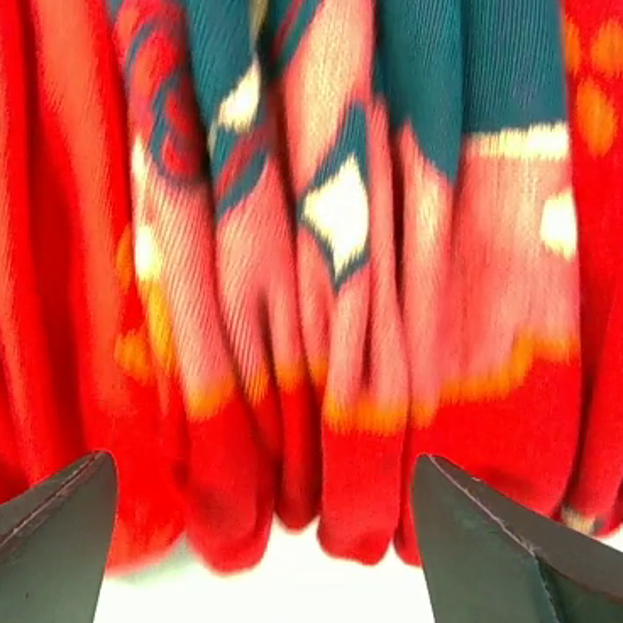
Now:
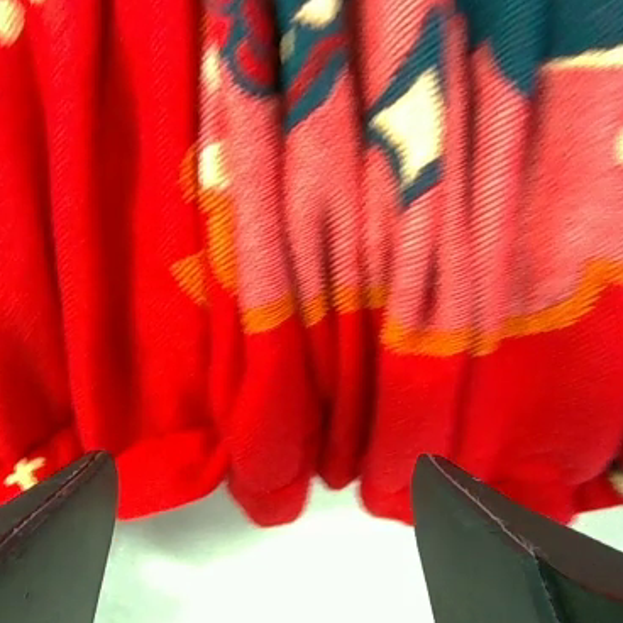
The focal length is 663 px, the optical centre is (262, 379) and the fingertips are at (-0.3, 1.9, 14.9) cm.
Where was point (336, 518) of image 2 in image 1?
[288, 570]
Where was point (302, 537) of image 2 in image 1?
[258, 586]
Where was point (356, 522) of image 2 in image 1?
[308, 572]
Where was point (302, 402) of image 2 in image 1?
[253, 462]
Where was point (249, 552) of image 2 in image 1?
[208, 602]
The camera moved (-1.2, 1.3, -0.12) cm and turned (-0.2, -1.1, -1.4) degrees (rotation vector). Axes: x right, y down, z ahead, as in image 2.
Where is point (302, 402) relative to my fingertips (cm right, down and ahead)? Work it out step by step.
Match in image 1: (253, 462)
Lens distortion: small
With the camera's turn undone = (253, 462) rotated by (0.2, 1.1, 1.4) degrees = (264, 460)
Disparity in y = 460 - 402 = 58 px
Pixels from centre = 460 - 379 = 81 px
Depth = (focal length * move down - pixels from centre * move ahead) / disparity = (663 * 1.3 - 81 * (-0.12)) / 58 = (861.9 - (-9.72)) / 58 = 871.62 / 58 = 15.0 cm
Right of the camera = (x - centre x) * depth / focal length = (302 - 262) * 15.0 / 663 = 0.9 cm
Down from the camera = (y - centre y) * depth / focal length = (402 - 379) * 15.0 / 663 = 0.5 cm
From the fingertips = (right, down, depth) - fingertips = (0.9, 0.5, 15.0) - (-0.3, 1.9, 14.9) = (1.2, -1.4, 0.1) cm
If I closed now, would that point be between the fingertips? maybe
